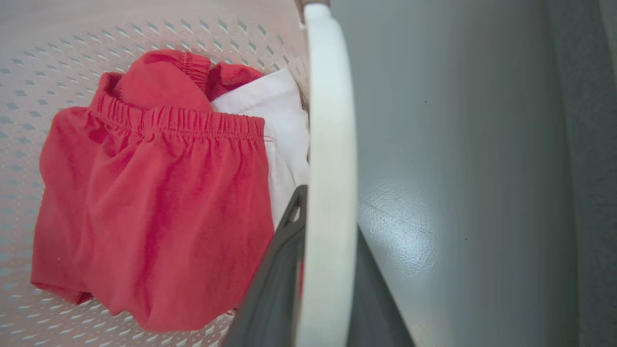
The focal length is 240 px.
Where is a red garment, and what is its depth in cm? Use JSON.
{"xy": [153, 232], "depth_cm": 12.8}
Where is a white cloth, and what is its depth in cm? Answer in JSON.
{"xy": [266, 99], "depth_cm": 15.8}
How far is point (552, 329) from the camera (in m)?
0.153
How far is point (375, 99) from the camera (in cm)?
20.6
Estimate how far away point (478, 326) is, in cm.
16.3
